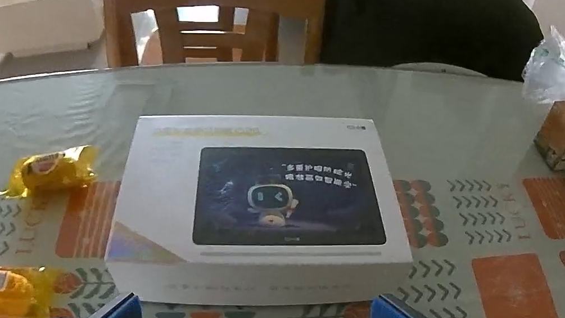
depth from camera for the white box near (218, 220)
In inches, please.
13.5 in.
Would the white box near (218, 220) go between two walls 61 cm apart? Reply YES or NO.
YES.
